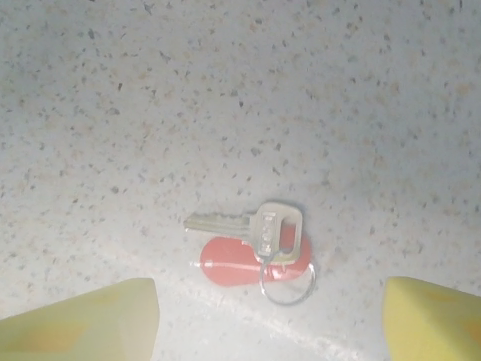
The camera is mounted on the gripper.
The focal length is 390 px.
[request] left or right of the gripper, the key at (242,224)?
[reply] left
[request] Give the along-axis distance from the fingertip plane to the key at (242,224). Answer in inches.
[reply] 2.7 inches
